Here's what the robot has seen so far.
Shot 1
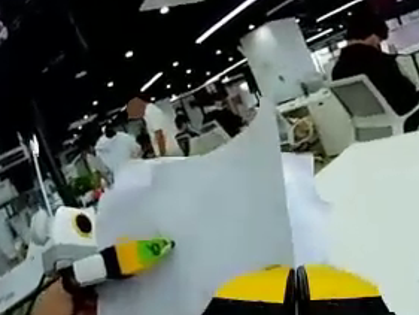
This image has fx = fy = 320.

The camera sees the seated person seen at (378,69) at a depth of 1.49 meters.
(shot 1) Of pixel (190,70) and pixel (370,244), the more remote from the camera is pixel (190,70).
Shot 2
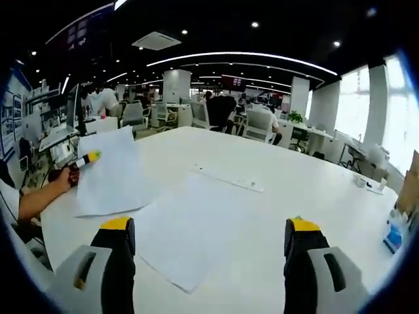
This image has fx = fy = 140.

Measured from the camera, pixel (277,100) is 5.21 meters away.
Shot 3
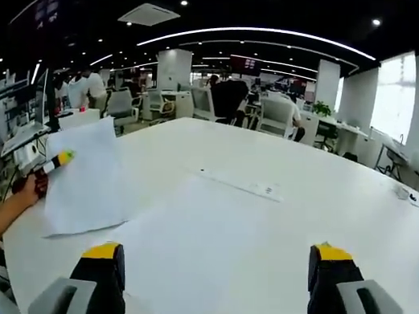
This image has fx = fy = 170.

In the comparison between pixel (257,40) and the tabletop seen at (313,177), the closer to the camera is the tabletop seen at (313,177).
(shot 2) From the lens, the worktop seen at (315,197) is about 0.38 meters away.
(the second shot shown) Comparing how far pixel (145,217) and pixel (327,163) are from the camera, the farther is pixel (327,163).
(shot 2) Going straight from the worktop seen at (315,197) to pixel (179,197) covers 0.47 meters.
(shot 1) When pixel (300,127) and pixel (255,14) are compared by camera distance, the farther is pixel (255,14).
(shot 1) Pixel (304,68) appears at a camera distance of 5.48 meters.
